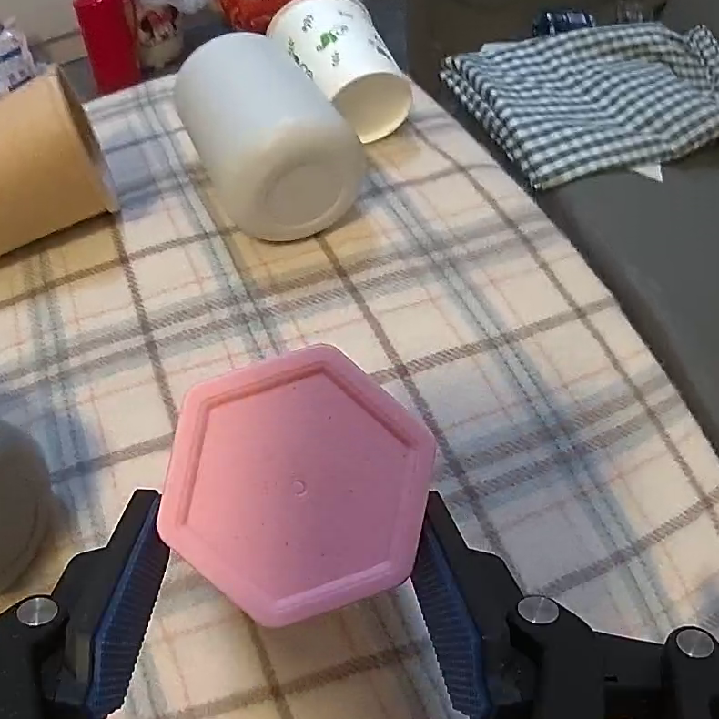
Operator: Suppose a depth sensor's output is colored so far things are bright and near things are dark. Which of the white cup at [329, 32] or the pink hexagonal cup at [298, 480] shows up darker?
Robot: the pink hexagonal cup
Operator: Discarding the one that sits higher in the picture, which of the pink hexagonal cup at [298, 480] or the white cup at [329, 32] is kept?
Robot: the pink hexagonal cup
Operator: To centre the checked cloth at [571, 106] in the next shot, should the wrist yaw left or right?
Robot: right
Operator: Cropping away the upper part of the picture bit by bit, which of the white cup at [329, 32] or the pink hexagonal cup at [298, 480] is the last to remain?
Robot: the pink hexagonal cup
